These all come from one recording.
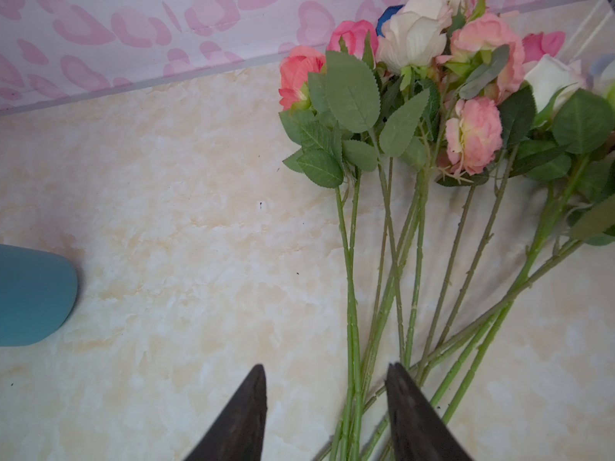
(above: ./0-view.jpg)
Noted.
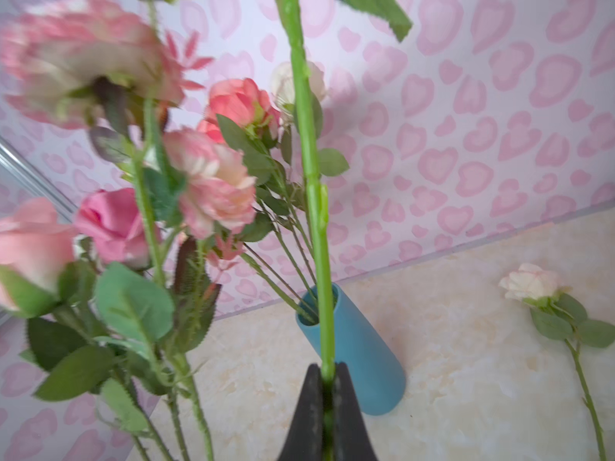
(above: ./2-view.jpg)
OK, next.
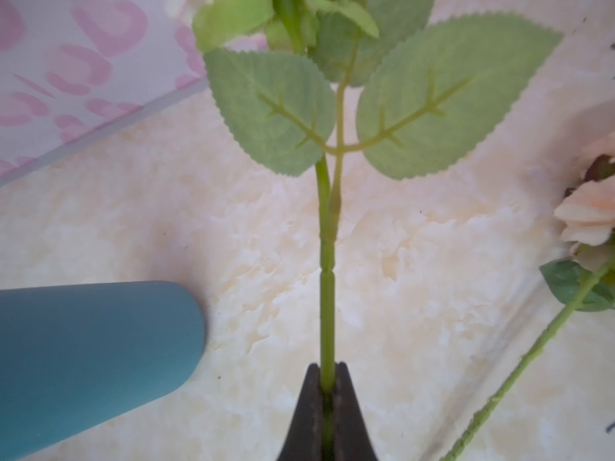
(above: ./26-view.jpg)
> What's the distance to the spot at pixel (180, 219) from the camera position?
Its depth is about 29.6 cm.
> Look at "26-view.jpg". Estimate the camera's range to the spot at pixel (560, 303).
17.7 cm, roughly.
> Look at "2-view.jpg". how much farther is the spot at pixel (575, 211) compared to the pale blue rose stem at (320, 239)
About 40.2 cm further away.
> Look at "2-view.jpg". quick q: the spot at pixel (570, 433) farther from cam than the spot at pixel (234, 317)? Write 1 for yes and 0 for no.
0
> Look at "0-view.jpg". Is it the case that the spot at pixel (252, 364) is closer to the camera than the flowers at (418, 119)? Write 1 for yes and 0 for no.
0
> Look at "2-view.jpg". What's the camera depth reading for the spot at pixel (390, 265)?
Approximately 64.6 cm.
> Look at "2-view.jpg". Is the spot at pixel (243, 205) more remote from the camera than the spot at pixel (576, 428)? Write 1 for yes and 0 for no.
0
